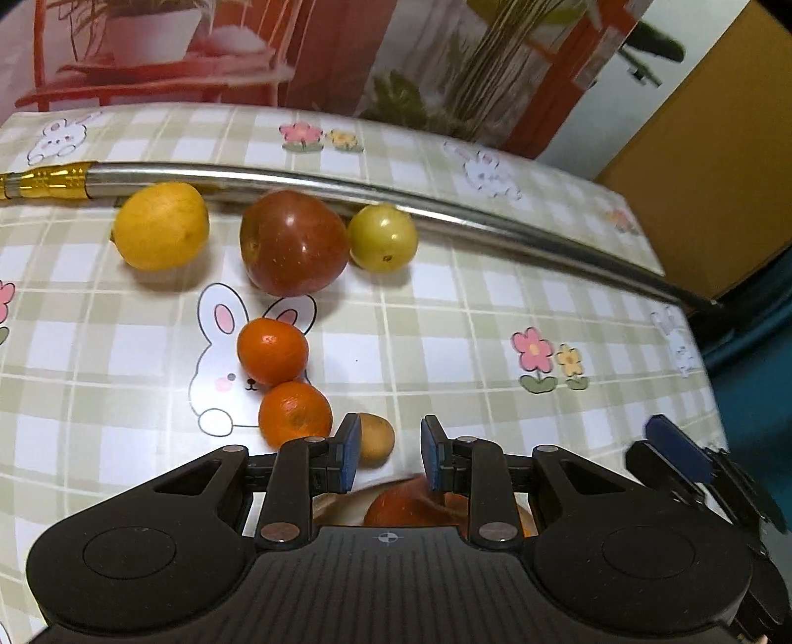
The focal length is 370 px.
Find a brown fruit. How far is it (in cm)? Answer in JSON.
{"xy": [292, 240], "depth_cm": 18.4}
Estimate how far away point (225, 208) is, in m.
0.239
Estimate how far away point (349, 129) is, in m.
0.335
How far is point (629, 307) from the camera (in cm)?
35.6
